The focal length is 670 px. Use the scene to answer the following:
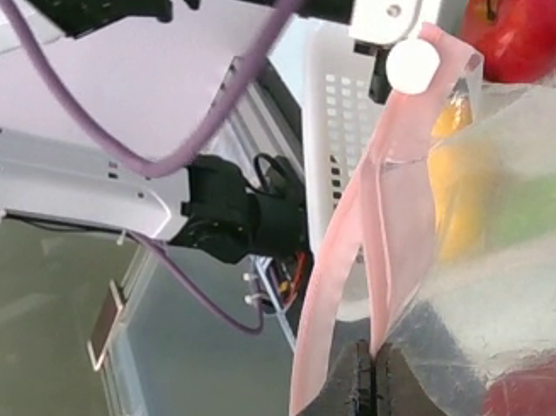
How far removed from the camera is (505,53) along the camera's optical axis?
1.390 ft

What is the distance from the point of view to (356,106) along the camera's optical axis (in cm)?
56.4

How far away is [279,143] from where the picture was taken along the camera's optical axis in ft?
2.643

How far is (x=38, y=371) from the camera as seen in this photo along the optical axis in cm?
191.6

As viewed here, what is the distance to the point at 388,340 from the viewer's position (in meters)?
0.135

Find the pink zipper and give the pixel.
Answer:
(391,206)

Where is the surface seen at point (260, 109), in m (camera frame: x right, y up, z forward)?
(-0.019, 0.123, 0.857)

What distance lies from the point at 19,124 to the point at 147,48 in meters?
0.188

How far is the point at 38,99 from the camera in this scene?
89.0 centimetres

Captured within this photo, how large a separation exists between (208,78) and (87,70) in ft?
0.506

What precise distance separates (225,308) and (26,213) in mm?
322

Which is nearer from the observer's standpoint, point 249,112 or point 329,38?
point 329,38

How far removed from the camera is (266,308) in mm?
753

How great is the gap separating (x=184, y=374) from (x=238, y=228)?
34.3cm

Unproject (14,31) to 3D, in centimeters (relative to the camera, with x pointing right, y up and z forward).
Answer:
(-14.0, 9.4, 39.1)

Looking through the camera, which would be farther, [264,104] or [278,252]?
[264,104]

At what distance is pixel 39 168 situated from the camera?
21.55 inches

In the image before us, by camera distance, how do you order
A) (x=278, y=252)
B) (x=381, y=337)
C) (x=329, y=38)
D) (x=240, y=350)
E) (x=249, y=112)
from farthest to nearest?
(x=249, y=112), (x=240, y=350), (x=278, y=252), (x=329, y=38), (x=381, y=337)
